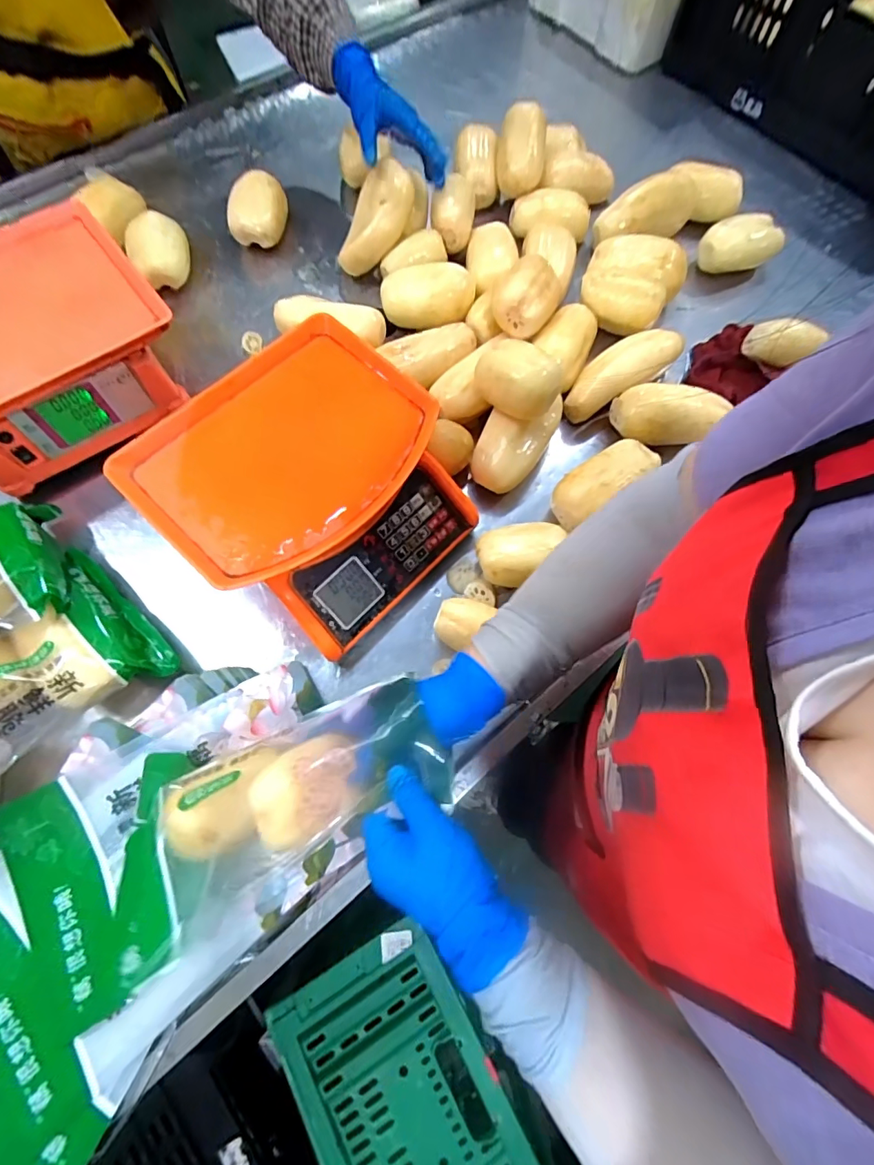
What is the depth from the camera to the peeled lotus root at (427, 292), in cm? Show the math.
Opposite edges: (380, 296), (475, 296)
Real size parallel to the image plane ≈ 12.9 cm
Apparent size = 475 - 380 = 95 px
Focal length ≈ 480 px
Depth = focal length · real size / apparent size = 480 · 12.9 / 95 = 65.2 cm
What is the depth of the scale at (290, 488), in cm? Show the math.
Opposite edges: (210, 385), (412, 591)
Real size parallel to the image plane ≈ 31.4 cm
Apparent size = √((412 - 210)² + (591 - 385)²) = 289 px
Depth = focal length · real size / apparent size = 480 · 31.4 / 289 = 52.2 cm
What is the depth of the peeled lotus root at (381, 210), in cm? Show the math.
Opposite edges: (396, 159), (354, 277)
Real size parallel to the image plane ≈ 17.3 cm
Apparent size = √((396 - 354)² + (277 - 159)²) = 125 px
Depth = focal length · real size / apparent size = 480 · 17.3 / 125 = 66.4 cm
